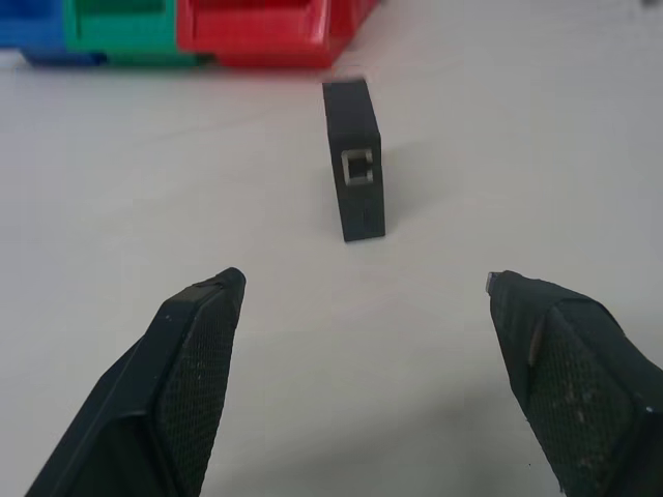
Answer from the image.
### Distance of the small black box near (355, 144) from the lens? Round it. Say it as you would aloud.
six inches

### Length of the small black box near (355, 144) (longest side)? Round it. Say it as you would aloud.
three inches

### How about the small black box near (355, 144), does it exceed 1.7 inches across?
nope

